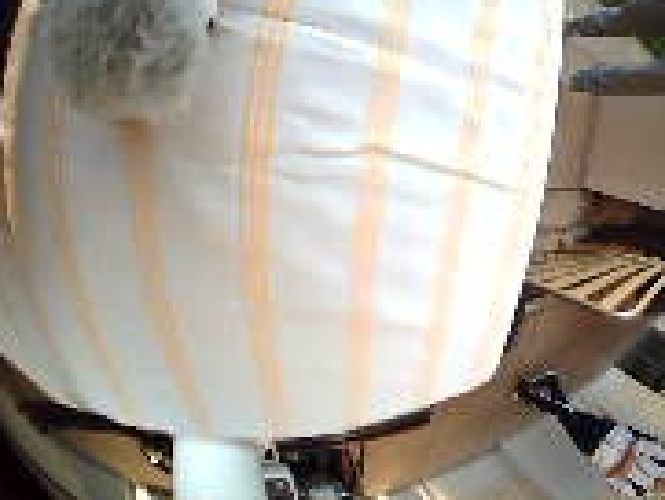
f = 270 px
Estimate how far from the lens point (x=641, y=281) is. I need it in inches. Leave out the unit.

10.0

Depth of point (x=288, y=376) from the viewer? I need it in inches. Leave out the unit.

8.3

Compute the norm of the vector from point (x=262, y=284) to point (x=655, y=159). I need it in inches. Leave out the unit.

64.4

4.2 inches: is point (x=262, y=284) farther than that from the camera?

Yep.

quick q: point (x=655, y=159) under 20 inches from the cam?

Nope.

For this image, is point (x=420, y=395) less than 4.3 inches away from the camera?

Nope.

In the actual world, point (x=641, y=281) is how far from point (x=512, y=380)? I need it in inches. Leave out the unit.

81.1

